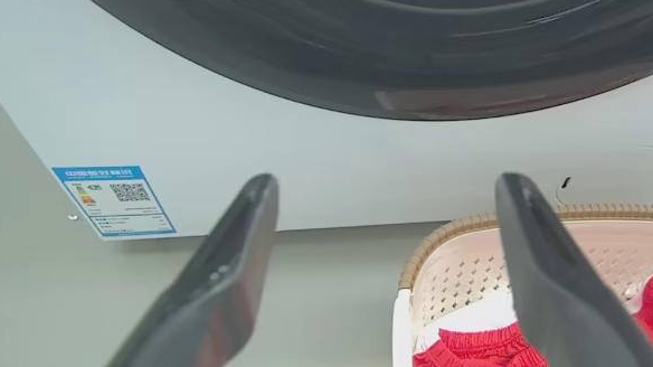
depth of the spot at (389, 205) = 20.0 inches
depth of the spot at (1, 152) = 24.5 inches
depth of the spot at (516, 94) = 13.9 inches
